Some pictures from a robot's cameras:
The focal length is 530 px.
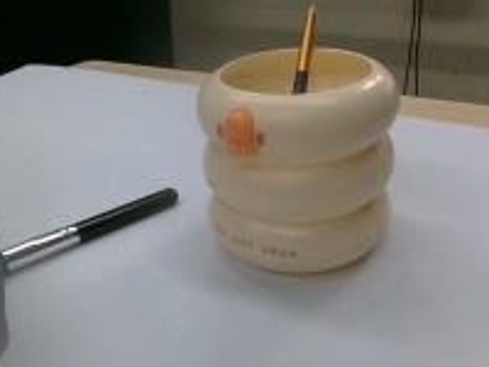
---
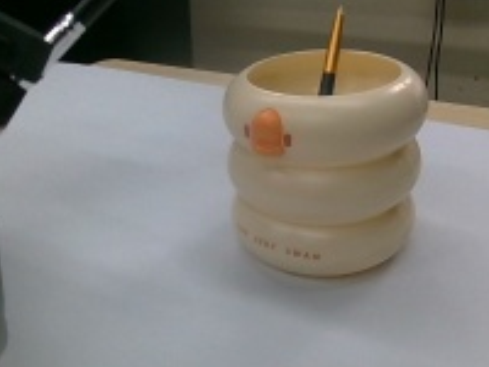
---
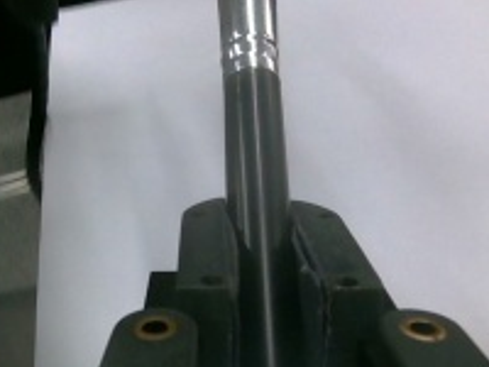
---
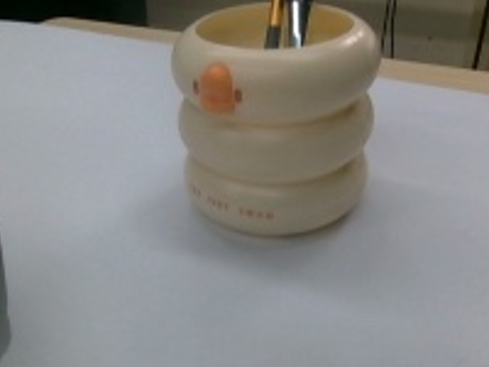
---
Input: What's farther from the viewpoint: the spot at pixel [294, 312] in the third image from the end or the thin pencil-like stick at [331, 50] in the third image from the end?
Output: the thin pencil-like stick at [331, 50] in the third image from the end
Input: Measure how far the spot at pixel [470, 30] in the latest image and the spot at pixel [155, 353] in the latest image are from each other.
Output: around 145.7 centimeters
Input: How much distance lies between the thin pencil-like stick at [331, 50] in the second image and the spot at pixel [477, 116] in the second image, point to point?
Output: around 27.2 centimeters
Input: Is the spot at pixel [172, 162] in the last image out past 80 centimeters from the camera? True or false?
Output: false
